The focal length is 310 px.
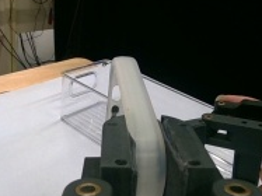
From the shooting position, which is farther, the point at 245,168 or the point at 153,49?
the point at 153,49

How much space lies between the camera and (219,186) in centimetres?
7.1

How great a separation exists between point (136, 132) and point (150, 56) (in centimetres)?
136.5

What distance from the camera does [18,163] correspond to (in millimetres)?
339

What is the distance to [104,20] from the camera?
150.9cm

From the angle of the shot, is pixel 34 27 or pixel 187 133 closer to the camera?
pixel 187 133

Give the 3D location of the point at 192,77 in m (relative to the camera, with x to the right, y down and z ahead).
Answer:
(0.259, -0.084, 1.321)

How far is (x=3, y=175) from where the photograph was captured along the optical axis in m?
0.32

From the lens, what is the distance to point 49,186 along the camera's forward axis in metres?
0.32

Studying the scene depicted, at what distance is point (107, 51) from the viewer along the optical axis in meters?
1.58

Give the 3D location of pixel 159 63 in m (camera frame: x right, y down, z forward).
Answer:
(0.125, -0.154, 1.419)

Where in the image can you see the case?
(139, 116)

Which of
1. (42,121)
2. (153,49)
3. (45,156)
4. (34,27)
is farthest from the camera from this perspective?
(34,27)

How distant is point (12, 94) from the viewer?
0.48 m

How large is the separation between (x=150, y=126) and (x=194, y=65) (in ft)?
4.07

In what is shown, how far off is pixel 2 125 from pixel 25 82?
6.77 inches

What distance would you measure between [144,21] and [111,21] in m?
0.19

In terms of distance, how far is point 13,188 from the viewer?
0.30 meters
